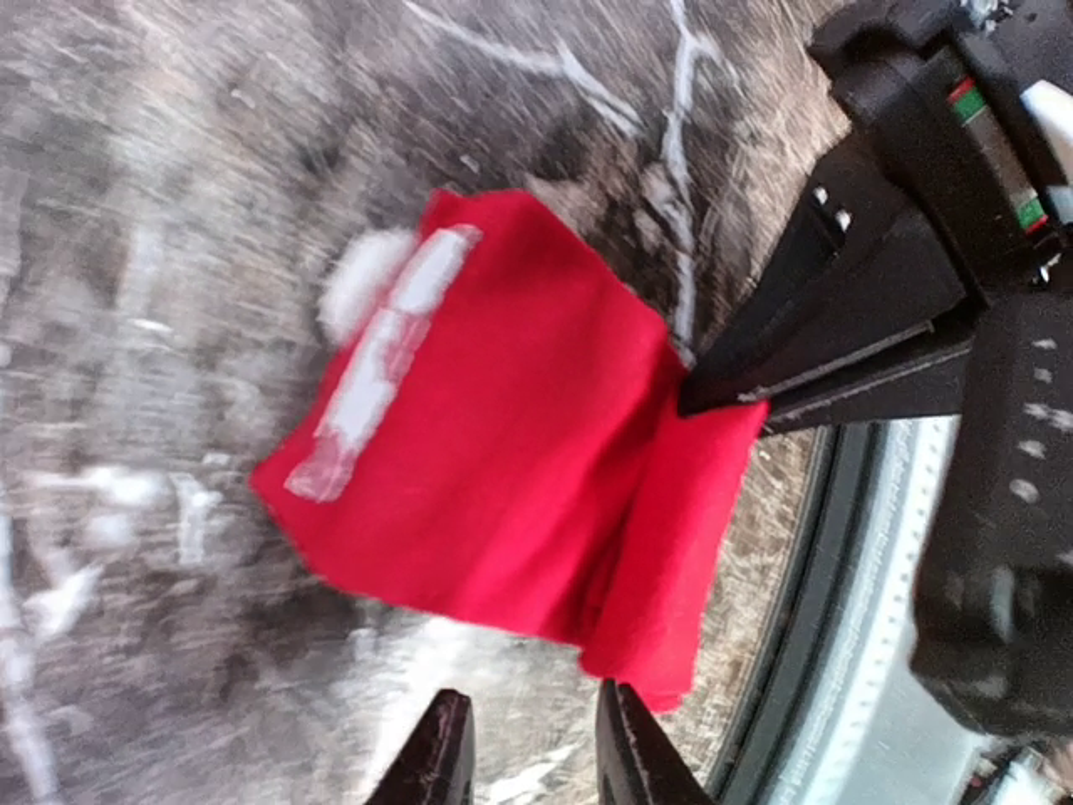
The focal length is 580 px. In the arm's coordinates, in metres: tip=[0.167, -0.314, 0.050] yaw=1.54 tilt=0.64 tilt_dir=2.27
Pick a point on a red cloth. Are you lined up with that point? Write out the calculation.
Red cloth: pixel (530, 490)
Going straight down, the gripper lands at: (450, 630)
Gap right in the picture ≈ 0.018 m
Gap up in the picture ≈ 0.033 m
Picture right, in the arm's axes = (cos(yaw), sin(yaw)) = (cos(1.54), sin(1.54)) = (0.031, 1.000)
Picture up, in the arm's axes = (-sin(yaw), cos(yaw)) = (-1.000, 0.031)
Move = gap right * picture right + gap up * picture up = 0.018 * (0.031, 1.000) + 0.033 * (-1.000, 0.031) = (-0.032, 0.019) m
New position = tip + move = (0.167, -0.314) + (-0.032, 0.019) = (0.135, -0.295) m
Length of the move = sqrt((-0.032)^2 + 0.019^2) = 0.037 m
Lined up (within 0.02 m)? 0.037 >= 0.02, so no
